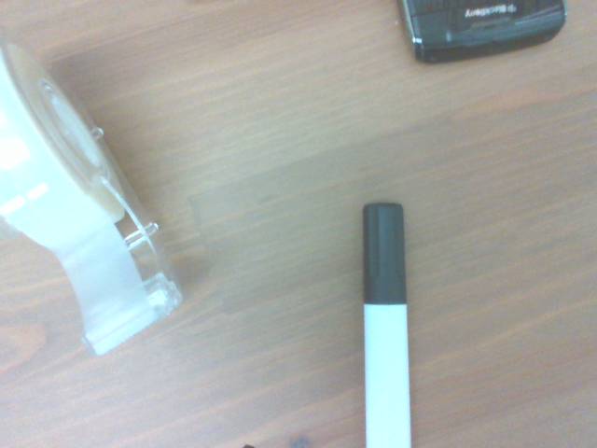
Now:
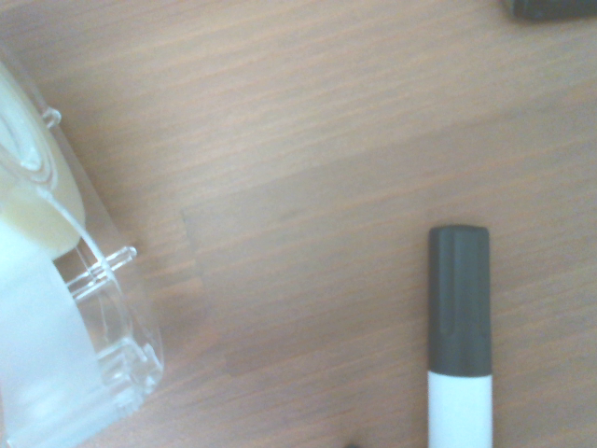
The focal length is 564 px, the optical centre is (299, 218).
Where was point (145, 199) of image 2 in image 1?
[164, 190]
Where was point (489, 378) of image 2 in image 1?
[404, 306]
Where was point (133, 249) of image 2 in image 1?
[156, 225]
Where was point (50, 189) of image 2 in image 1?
[108, 179]
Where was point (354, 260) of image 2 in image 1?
[312, 230]
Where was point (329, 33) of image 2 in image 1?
[291, 72]
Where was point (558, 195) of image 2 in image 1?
[453, 182]
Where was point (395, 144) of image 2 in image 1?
[339, 148]
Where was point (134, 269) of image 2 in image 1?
[157, 239]
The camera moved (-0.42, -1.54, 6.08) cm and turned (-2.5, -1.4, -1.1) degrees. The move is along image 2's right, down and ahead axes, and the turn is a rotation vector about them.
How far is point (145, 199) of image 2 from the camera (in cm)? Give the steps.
Same point in image 1: (164, 190)
Lens distortion: small
With the camera's turn undone = (164, 190) rotated by (2.5, 1.4, 1.1) degrees = (179, 163)
Parallax in y = 163 - 199 = -36 px
Pixels from centre = 163 - 218 = -55 px
Depth = (focal length × move down - pixels from centre × move ahead) / parallax = (564 × (-1.54) - (-55) × 6.08) / (-36) = (-868.56 - (-334.4)) / (-36) = -534.16 / (-36) = 14.8 cm
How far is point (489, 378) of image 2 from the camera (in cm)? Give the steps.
Same point in image 1: (404, 306)
Lens distortion: small
With the camera's turn undone = (404, 306) rotated by (2.5, 1.4, 1.1) degrees = (416, 283)
Parallax in y = 283 - 378 = -95 px
Pixels from centre = 283 - 218 = 65 px
Depth = (focal length × move down - pixels from centre × move ahead) / parallax = (564 × (-1.54) - 65 × 6.08) / (-95) = (-868.56 - 395.2) / (-95) = -1263.76 / (-95) = 13.3 cm
